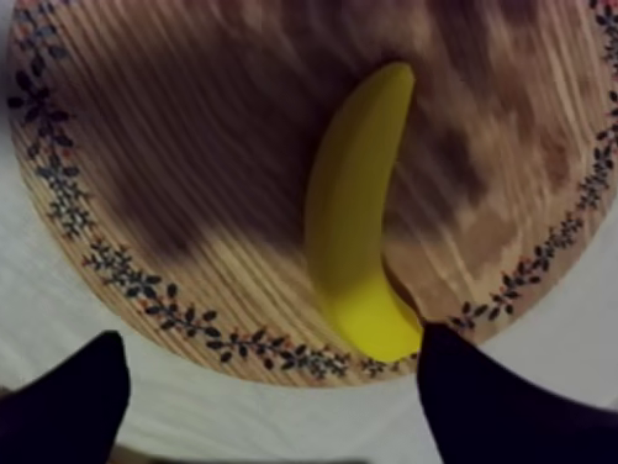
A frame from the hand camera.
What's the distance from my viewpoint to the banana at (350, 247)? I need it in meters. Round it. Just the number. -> 0.19
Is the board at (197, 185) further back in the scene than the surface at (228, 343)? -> No
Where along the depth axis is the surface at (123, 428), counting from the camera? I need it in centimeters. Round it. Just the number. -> 27
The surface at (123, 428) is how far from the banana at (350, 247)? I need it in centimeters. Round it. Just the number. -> 20
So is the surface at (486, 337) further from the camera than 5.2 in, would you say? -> Yes
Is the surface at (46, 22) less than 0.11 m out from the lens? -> No
